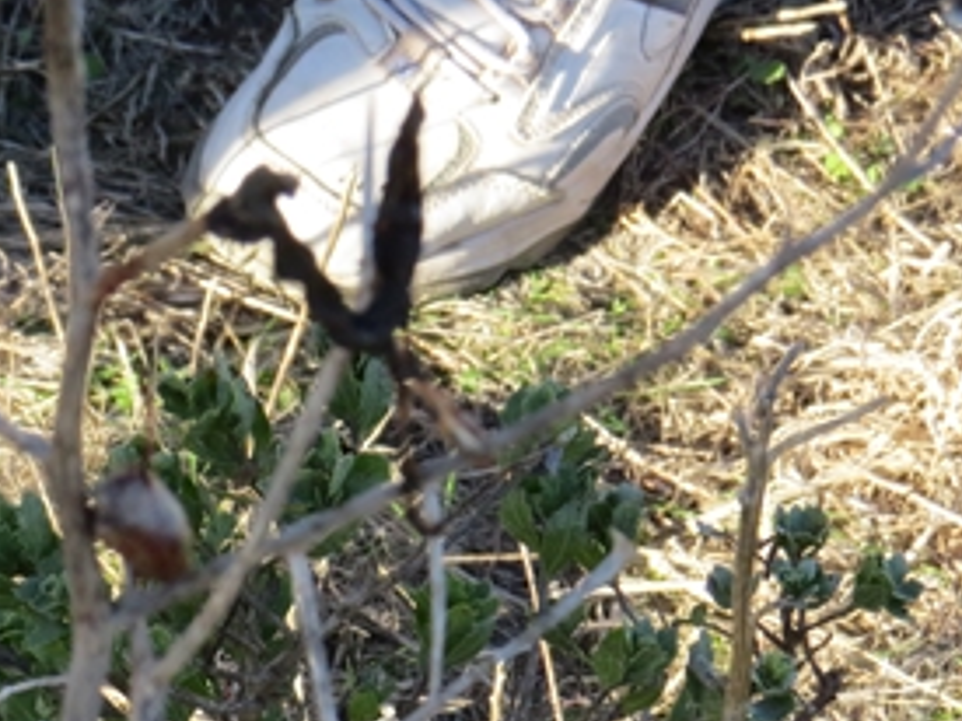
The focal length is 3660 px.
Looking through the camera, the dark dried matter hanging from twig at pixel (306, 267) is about 738 mm away.
